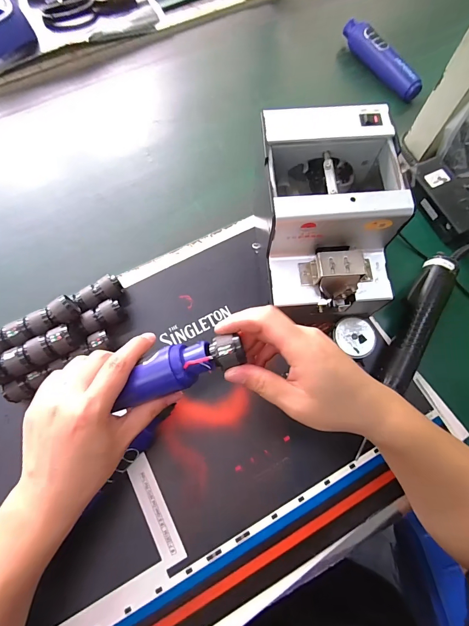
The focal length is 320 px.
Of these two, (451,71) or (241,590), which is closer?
(241,590)

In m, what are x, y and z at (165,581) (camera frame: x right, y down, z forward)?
(-0.067, 0.262, 0.314)

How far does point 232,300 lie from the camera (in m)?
0.401

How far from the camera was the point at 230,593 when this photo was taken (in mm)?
315

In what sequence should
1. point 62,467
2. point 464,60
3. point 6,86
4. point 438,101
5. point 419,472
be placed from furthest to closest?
point 6,86 → point 438,101 → point 464,60 → point 419,472 → point 62,467

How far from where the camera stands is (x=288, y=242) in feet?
1.137

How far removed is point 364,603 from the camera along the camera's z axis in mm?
403

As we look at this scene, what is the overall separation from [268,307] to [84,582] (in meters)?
0.327

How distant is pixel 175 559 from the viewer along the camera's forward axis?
1.052 feet

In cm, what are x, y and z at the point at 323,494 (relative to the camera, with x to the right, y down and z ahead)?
(9.3, 19.0, 33.8)

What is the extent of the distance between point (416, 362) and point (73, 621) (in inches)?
16.94

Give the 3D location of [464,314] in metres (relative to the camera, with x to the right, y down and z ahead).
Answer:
(0.285, 0.002, 0.399)

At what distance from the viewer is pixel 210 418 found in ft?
1.186

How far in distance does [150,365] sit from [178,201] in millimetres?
283

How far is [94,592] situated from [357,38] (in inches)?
32.43

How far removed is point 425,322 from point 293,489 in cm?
23.7

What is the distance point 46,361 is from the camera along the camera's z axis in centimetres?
34.5

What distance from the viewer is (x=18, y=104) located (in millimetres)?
528

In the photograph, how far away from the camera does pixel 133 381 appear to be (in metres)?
0.275

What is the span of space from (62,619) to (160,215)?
0.466 metres

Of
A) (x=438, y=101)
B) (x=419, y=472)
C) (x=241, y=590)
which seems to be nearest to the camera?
(x=419, y=472)

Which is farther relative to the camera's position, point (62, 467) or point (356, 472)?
point (356, 472)
